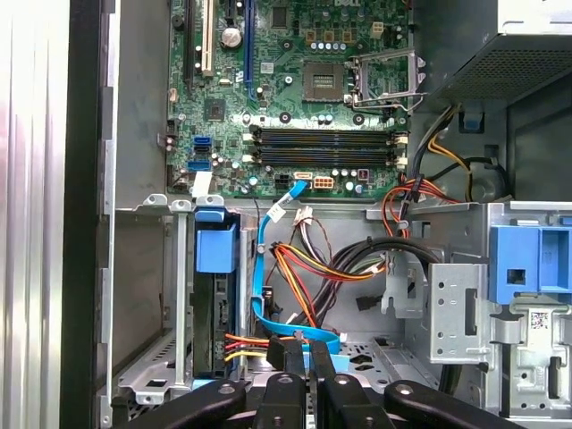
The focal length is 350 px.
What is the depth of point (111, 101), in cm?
20.9
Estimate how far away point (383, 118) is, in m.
0.36
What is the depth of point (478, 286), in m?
0.21
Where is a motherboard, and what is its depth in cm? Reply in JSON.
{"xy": [273, 78], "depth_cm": 36.0}
